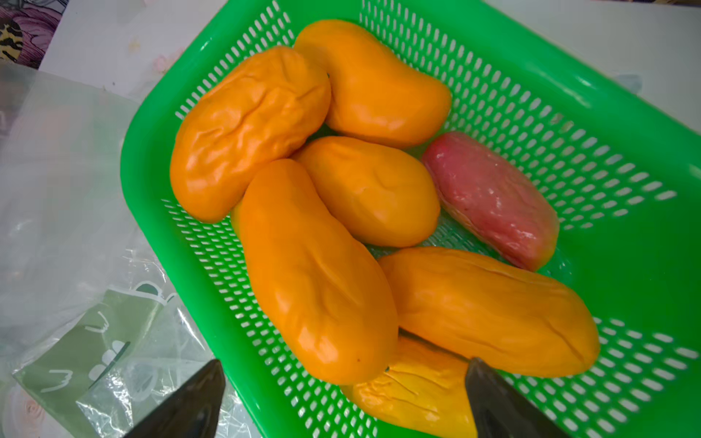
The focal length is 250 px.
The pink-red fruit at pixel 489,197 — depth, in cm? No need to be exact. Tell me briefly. The pink-red fruit at pixel 489,197 sits 18 cm from the camera.
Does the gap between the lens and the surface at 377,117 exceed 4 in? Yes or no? yes
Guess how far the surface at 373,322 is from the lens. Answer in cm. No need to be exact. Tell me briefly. In camera coordinates, the surface at 373,322 has a depth of 14 cm.
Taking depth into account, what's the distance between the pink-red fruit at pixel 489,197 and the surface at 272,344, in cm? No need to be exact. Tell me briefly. The distance from the pink-red fruit at pixel 489,197 to the surface at 272,344 is 19 cm.
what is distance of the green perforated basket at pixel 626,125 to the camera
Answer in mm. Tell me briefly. The distance between the lens and the green perforated basket at pixel 626,125 is 129 mm.
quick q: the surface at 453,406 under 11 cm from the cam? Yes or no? no
